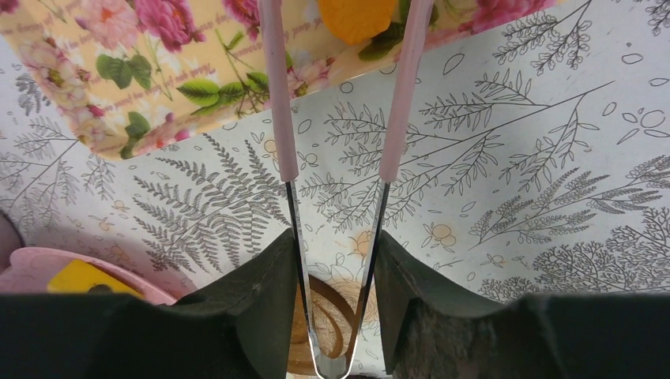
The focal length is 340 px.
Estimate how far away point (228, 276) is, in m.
0.092
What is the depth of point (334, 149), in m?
0.187
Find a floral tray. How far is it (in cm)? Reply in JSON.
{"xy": [147, 66], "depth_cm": 18.5}
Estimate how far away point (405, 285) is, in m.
0.084
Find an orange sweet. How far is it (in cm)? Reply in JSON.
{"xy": [356, 19], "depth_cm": 14.4}
